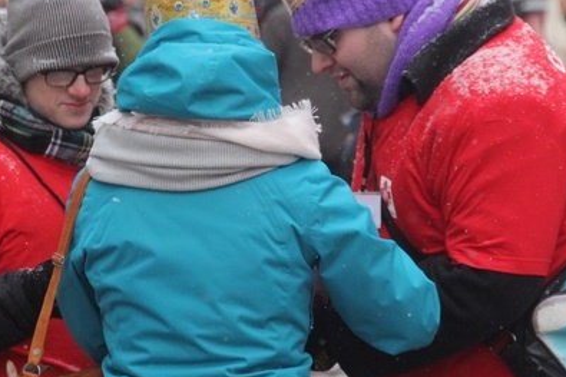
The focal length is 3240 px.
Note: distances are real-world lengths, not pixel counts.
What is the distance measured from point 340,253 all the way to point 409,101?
883mm

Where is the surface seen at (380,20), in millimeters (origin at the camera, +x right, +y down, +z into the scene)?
(189, -325, 6268)

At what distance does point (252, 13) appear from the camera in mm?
5994

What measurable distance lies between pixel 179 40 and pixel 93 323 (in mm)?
631

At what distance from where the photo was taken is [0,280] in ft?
20.9

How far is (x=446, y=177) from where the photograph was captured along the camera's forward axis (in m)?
6.07

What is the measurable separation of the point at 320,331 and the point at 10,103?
108 centimetres

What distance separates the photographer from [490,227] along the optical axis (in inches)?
232

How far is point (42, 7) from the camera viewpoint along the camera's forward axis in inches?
269

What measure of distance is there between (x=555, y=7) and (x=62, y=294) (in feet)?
49.6

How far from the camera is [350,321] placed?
577 cm

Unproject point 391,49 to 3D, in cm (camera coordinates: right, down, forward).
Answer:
(21, -27, 632)

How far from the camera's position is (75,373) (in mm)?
6166

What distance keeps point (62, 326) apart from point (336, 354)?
785mm

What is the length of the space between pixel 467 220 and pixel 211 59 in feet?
2.21

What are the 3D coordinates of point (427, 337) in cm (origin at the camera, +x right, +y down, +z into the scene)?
(26, 27, 579)

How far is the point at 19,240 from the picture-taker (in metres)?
6.68

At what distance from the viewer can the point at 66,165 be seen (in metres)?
6.84
